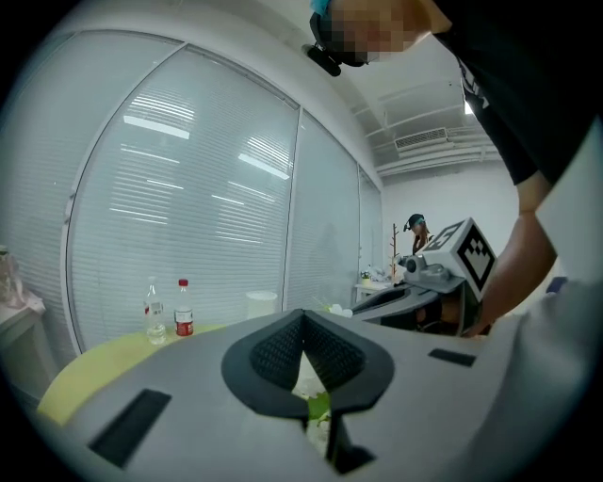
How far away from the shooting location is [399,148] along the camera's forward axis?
1863 mm

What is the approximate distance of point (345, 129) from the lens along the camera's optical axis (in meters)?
1.625

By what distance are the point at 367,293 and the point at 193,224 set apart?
5.587 ft

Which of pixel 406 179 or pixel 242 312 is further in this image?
pixel 406 179

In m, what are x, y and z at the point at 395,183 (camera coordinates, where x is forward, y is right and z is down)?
(2.515, 1.933, -1.207)

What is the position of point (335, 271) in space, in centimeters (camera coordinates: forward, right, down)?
(127.4, 31.4, 28.1)

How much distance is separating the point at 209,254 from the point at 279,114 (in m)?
1.115

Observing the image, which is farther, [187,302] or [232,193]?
[232,193]

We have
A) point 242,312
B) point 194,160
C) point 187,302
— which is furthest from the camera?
point 242,312

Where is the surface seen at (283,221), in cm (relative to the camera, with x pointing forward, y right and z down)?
(87.7, -11.7, -12.2)

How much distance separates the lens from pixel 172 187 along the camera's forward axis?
0.469 meters

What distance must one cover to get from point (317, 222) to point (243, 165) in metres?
0.667

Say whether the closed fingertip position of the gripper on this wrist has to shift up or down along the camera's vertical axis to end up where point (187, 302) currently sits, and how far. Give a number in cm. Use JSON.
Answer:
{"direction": "down", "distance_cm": 15.2}

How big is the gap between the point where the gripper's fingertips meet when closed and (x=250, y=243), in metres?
0.682

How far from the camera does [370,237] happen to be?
6.456 ft

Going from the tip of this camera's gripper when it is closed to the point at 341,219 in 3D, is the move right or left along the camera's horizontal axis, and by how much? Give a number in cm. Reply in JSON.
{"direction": "right", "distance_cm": 38.8}

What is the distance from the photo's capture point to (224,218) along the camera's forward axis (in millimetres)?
640

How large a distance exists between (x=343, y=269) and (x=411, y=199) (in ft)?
7.245

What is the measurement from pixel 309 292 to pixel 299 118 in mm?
1449

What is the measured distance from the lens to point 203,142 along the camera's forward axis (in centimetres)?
54.6

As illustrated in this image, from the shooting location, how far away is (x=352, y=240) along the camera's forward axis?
154.4 cm

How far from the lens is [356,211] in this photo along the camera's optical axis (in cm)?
165.6

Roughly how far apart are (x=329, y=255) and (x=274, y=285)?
57.7cm

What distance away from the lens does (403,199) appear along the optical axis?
2.374 metres

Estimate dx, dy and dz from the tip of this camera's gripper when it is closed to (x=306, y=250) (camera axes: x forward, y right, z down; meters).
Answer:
(0.901, 0.027, 0.016)

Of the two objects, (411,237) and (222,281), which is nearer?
(222,281)

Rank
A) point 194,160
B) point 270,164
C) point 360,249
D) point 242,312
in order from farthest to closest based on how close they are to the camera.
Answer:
point 360,249, point 270,164, point 242,312, point 194,160
